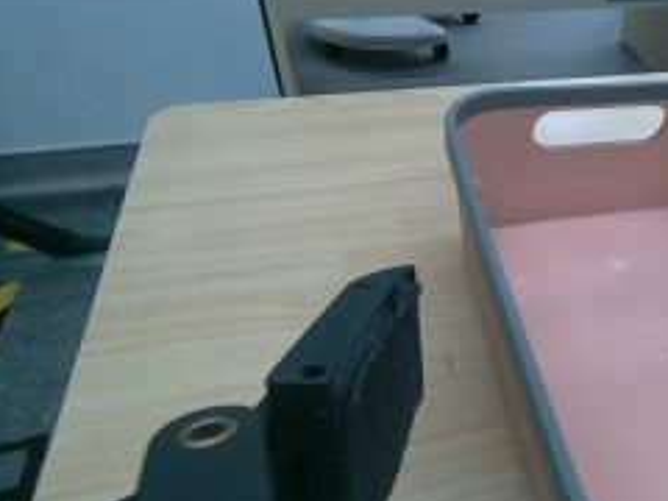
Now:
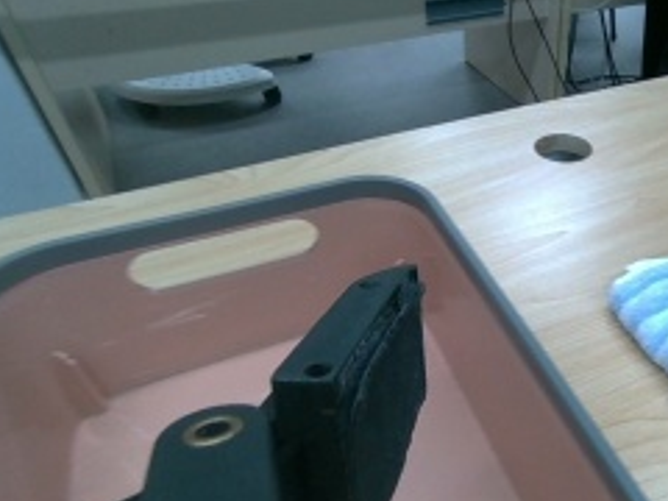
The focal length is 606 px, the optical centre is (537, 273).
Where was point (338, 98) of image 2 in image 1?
[499, 61]
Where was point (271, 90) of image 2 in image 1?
[441, 46]
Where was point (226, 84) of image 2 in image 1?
[404, 35]
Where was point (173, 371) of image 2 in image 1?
[528, 219]
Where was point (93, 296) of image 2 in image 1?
[505, 140]
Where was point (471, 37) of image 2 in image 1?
[631, 19]
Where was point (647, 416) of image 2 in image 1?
out of view
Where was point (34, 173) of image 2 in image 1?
[252, 90]
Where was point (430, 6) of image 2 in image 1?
out of view
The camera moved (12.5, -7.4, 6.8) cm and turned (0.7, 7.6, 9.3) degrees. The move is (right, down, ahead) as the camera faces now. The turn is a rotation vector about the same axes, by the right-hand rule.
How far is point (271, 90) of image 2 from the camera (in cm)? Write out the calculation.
In image 1: (441, 46)
Lens distortion: small
Without the rotation = (441, 46) rotated by (-0.7, -7.6, -9.3) degrees = (321, 72)
Shift in x = 321 - 271 = 50 px
Pixels from centre = 321 - 537 = -216 px
Depth = (focal length * move right - pixels from centre * move ahead) / shift = (606 * 12.5 - (-216) * 6.8) / 50 = (7575 - (-1468.8)) / 50 = 9043.8 / 50 = 180.9 cm
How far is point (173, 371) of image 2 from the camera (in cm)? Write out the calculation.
In image 1: (528, 219)
Lens distortion: small
Without the rotation = (528, 219) rotated by (-0.7, -7.6, -9.3) degrees = (439, 235)
Shift in x = 439 - 173 = 266 px
Pixels from centre = 439 - 537 = -98 px
Depth = (focal length * move right - pixels from centre * move ahead) / shift = (606 * 12.5 - (-98) * 6.8) / 266 = (7575 - (-666.4)) / 266 = 8241.4 / 266 = 31.0 cm
